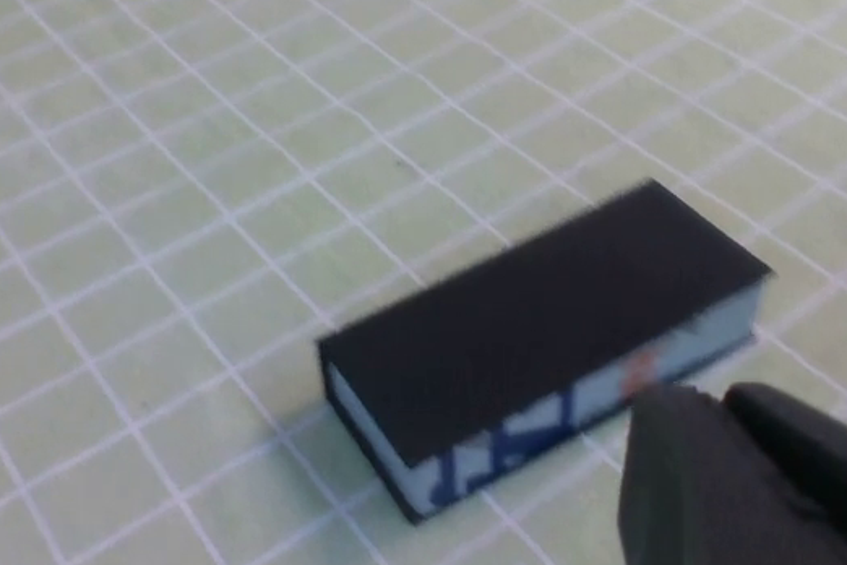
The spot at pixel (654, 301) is 4 cm above the work surface.
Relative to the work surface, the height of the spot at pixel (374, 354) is 4 cm.
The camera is 33 cm above the work surface.
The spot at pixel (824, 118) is 0 cm above the work surface.
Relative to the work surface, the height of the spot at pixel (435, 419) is 4 cm.
